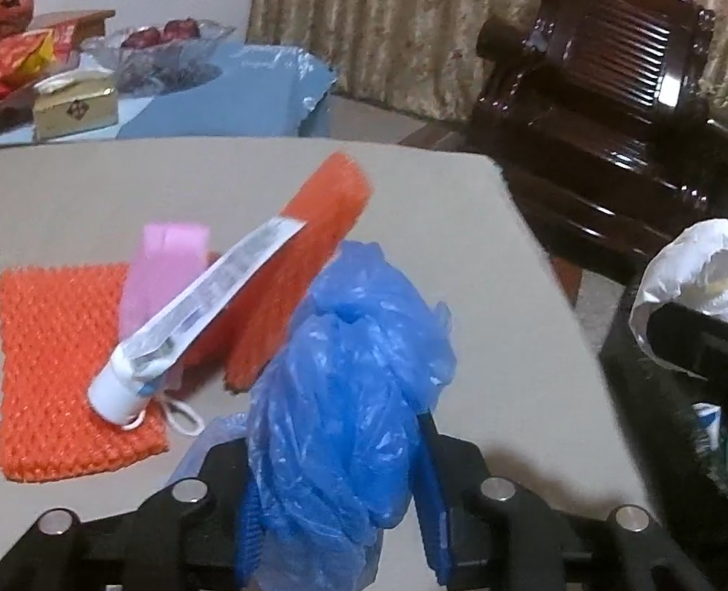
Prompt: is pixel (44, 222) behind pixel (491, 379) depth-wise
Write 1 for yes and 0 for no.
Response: 1

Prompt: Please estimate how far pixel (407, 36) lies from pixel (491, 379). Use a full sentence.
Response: Taking depth into account, pixel (407, 36) and pixel (491, 379) are 210.2 centimetres apart.

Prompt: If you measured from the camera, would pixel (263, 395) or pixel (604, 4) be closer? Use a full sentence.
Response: Of pixel (263, 395) and pixel (604, 4), nearest the camera position is pixel (263, 395).

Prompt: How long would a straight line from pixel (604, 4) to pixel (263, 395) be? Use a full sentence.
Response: The Euclidean distance from pixel (604, 4) to pixel (263, 395) measures 191.7 centimetres.

